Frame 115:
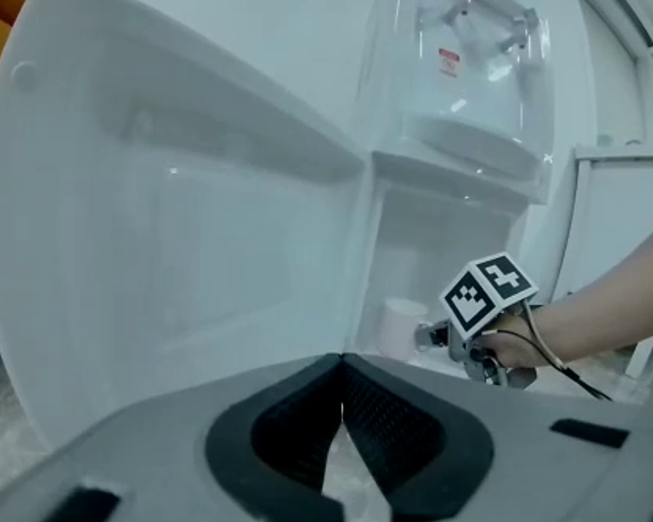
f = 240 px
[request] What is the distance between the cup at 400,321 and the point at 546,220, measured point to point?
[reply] 0.841 m
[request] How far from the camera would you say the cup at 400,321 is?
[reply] 0.414 m
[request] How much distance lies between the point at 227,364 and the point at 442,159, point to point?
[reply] 0.306 m
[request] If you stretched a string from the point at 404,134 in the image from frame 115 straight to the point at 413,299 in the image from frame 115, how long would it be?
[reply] 0.330 m
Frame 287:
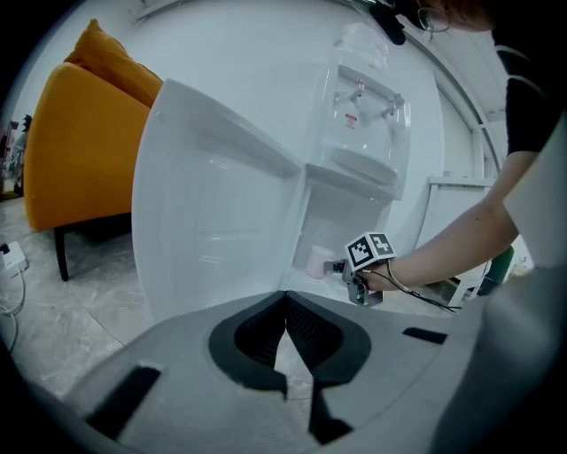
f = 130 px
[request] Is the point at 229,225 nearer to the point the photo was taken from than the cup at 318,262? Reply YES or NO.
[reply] YES
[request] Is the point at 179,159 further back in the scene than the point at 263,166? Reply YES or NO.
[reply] NO
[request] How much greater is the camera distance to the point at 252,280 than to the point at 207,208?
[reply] 0.139 m
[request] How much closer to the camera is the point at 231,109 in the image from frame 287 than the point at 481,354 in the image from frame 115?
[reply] 0.106 m
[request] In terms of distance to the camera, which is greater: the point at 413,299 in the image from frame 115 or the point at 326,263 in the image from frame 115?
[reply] the point at 413,299 in the image from frame 115
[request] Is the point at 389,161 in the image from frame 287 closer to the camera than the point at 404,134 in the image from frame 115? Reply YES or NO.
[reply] NO
